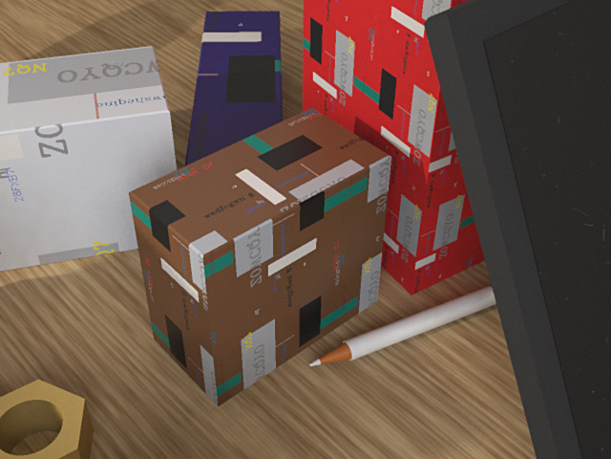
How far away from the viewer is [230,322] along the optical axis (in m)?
0.299

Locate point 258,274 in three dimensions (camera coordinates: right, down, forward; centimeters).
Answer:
(-1.8, 1.7, 29.6)

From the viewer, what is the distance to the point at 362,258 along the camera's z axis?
341 mm

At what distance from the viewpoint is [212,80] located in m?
0.447

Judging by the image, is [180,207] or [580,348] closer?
[580,348]

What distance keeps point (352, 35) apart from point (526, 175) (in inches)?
6.43

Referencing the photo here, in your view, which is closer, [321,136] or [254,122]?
[321,136]

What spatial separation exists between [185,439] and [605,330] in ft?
0.558

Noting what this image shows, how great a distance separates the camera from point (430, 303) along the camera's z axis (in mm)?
370

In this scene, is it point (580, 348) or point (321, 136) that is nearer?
point (580, 348)

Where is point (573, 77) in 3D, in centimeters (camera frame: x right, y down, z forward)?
(6.9, -3.9, 20.3)

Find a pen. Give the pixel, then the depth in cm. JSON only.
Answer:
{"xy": [410, 326], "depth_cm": 34.8}

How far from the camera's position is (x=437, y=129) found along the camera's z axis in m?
0.313

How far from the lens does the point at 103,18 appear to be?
592 millimetres

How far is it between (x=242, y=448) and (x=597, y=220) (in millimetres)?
167

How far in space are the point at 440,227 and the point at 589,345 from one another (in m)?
0.143

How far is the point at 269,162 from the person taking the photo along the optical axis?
0.311 metres

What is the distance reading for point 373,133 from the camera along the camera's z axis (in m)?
0.352
